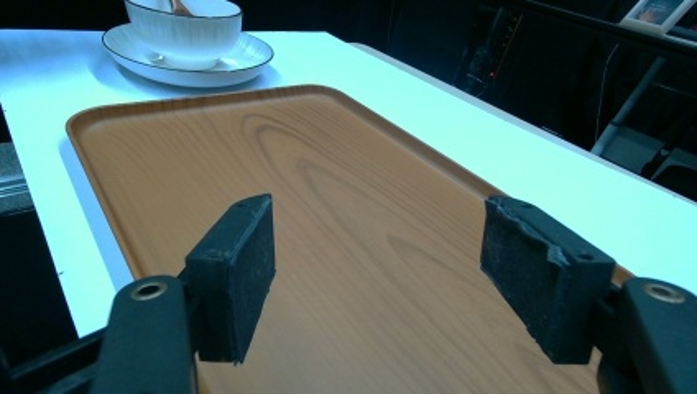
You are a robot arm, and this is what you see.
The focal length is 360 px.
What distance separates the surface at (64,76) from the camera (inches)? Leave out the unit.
14.0

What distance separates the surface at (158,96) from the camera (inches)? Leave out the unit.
14.0

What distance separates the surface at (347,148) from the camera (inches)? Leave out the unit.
13.2

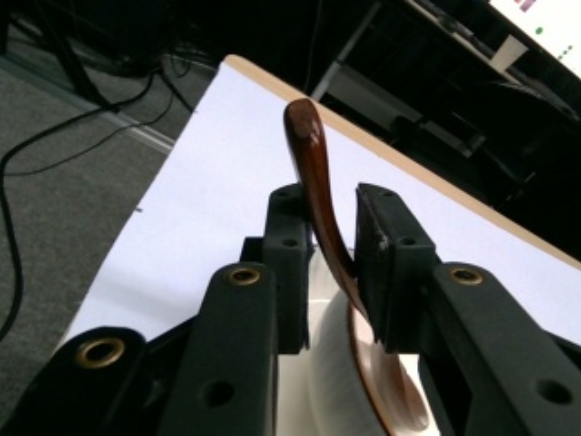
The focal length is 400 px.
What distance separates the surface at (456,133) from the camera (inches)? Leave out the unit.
72.3

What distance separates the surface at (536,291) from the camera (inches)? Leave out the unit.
16.9

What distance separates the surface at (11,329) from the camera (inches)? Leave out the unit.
29.3

